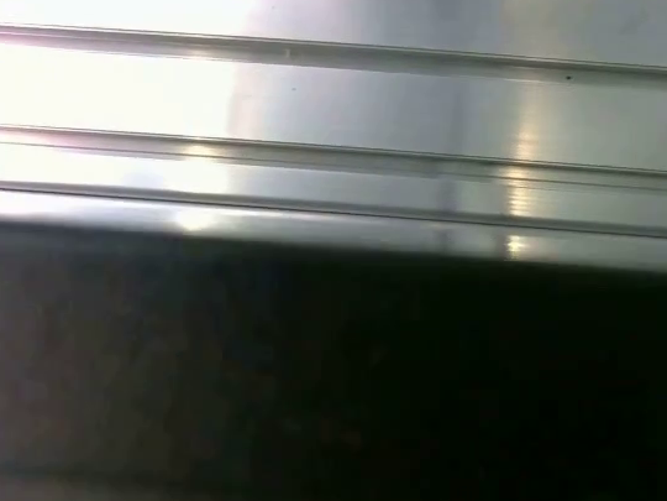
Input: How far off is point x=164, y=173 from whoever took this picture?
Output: ~0.192 m
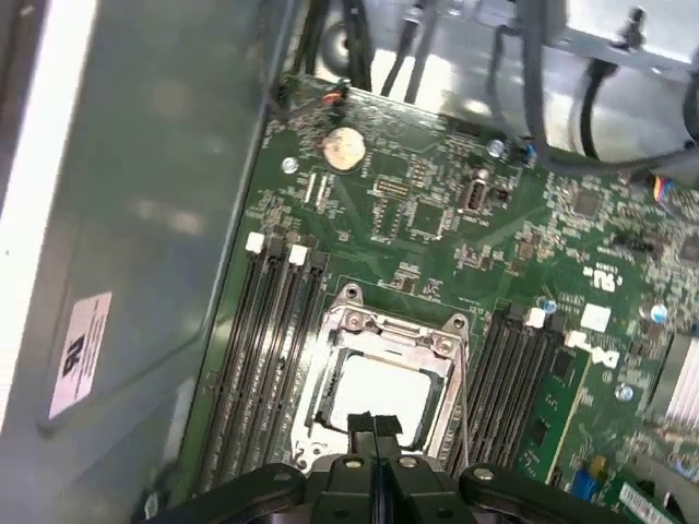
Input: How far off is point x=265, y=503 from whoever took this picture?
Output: ~0.098 m
